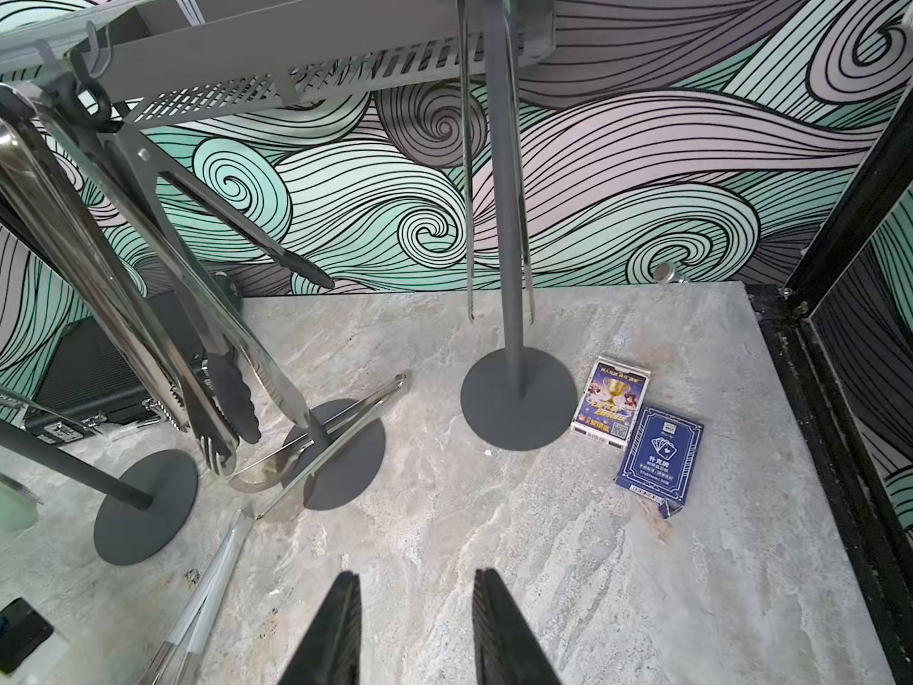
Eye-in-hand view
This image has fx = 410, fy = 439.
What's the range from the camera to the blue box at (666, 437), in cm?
~43.1 cm

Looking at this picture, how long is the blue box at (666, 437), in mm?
~94 mm

